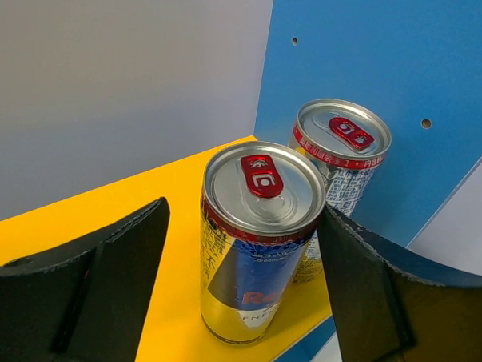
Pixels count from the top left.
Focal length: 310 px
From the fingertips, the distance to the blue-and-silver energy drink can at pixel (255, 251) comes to 3 centimeters.
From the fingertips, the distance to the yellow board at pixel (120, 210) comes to 16 centimeters.
